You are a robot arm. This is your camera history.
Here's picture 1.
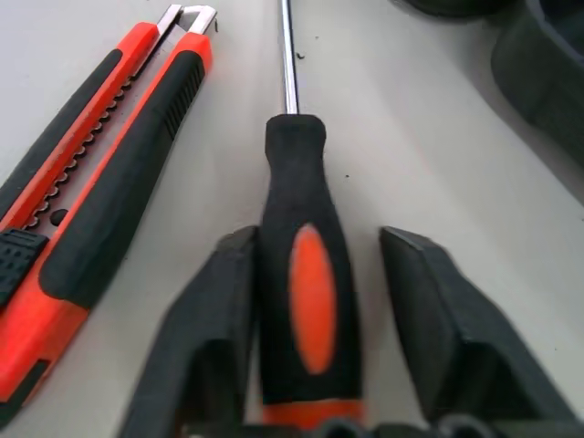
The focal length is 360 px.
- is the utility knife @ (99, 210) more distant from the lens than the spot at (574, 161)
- nope
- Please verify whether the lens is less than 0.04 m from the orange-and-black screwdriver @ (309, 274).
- nope
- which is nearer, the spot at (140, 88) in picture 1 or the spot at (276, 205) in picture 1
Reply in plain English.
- The spot at (276, 205) in picture 1 is in front.
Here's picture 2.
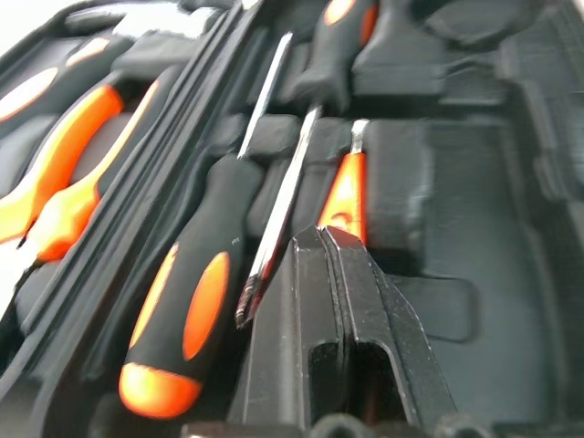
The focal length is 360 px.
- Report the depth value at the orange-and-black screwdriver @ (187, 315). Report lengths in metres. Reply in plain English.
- Somewhere near 0.097 m.
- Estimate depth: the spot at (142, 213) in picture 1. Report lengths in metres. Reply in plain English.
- I'd say 0.100 m.
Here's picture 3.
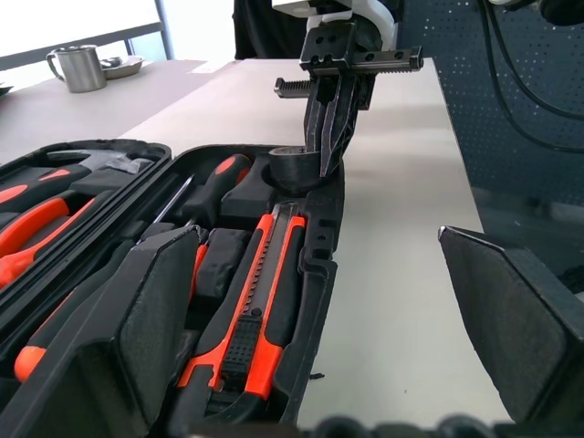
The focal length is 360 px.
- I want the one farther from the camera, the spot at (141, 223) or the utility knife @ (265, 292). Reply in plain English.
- Looks like the spot at (141, 223).
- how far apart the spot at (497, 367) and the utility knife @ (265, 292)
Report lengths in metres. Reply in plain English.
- About 0.122 m, straight-line.
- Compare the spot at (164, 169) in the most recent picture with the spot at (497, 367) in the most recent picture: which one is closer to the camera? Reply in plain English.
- The spot at (497, 367) in the most recent picture sits closer.
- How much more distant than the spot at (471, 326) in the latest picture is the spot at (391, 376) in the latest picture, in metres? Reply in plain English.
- by 0.072 m
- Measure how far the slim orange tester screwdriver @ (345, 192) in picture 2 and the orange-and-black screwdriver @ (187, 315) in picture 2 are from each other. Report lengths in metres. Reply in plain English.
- Roughly 0.059 m in a straight line.
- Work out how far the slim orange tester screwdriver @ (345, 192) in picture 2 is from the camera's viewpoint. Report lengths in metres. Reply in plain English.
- About 0.114 m.
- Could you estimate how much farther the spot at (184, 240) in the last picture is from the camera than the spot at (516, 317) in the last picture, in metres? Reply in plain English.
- 0.021 m behind.
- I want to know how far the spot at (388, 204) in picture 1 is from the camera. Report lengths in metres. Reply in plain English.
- Roughly 0.105 m from the viewpoint.
